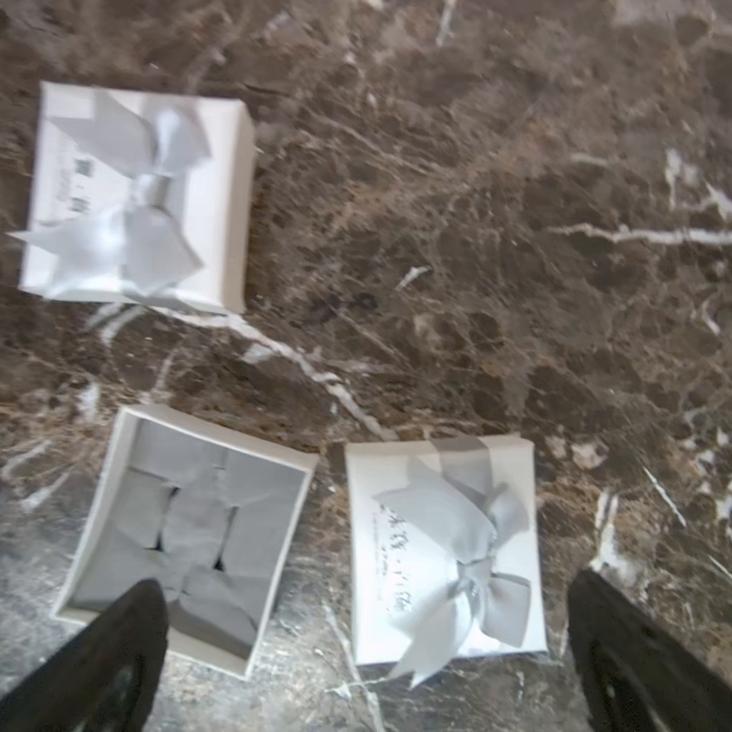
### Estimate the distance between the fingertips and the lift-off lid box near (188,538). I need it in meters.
0.089 m

